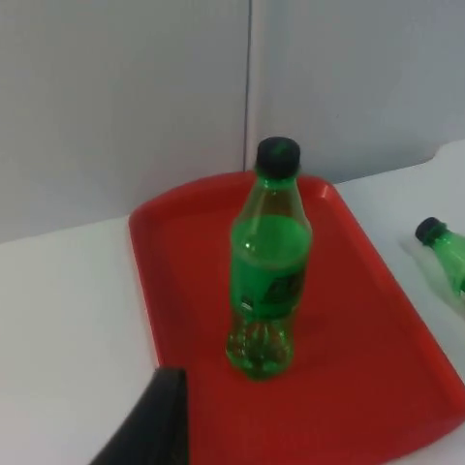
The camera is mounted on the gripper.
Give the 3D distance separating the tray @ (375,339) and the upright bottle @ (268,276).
roughly 19.3 centimetres

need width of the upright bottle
roughly 5.7 centimetres

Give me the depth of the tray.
roughly 57.4 centimetres

